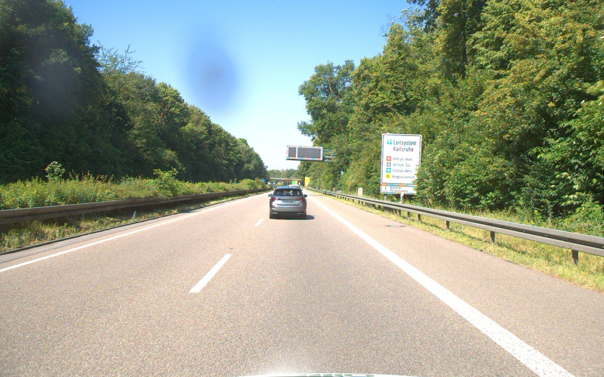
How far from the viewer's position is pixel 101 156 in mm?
61736

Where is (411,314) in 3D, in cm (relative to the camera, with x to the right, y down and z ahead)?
(123, 145, 598)

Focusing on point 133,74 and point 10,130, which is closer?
point 10,130

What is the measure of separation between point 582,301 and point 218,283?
17.0ft

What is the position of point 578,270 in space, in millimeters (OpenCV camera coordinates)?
(4712, 1401, 8822)

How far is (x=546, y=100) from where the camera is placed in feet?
52.2

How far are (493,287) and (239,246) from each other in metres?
6.37

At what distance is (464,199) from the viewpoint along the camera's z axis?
20.4m

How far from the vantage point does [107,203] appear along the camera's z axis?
17878mm

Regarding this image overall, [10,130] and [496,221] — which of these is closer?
[496,221]

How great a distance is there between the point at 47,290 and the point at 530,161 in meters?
15.4

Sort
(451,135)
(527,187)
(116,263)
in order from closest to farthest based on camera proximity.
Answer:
(116,263), (527,187), (451,135)

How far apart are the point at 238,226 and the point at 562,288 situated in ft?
41.0

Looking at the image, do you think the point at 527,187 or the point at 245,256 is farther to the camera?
the point at 527,187

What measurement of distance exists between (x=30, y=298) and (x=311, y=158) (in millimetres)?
72490

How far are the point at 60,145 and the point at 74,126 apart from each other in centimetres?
497

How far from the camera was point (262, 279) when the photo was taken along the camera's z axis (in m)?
8.17

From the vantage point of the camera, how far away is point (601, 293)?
7468mm

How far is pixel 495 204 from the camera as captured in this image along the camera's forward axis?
19.8 metres

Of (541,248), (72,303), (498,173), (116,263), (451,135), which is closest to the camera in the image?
(72,303)

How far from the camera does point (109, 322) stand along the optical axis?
560 centimetres

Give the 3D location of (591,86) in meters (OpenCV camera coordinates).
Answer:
(7.67, -2.55, 13.70)

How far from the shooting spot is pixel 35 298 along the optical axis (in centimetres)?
661
